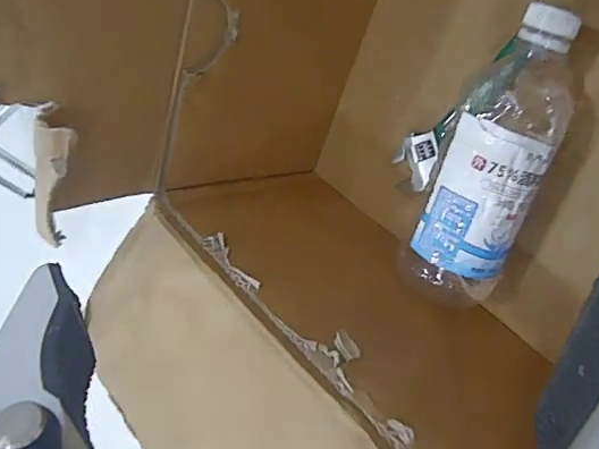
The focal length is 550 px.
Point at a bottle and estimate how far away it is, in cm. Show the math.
Position in the image: (514, 116)
Endpoints: (428, 294), (560, 9)
Span in the image = √((560 − 428)² + (294 − 9)²) = 314 px
Physical span ≈ 17.7 cm
Depth = focal length × physical span ÷ span in the image = 550 × 17.7 ÷ 314 = 31.0 cm
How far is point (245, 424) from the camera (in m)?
0.31
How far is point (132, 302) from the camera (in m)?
0.36
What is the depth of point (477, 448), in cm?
28.3
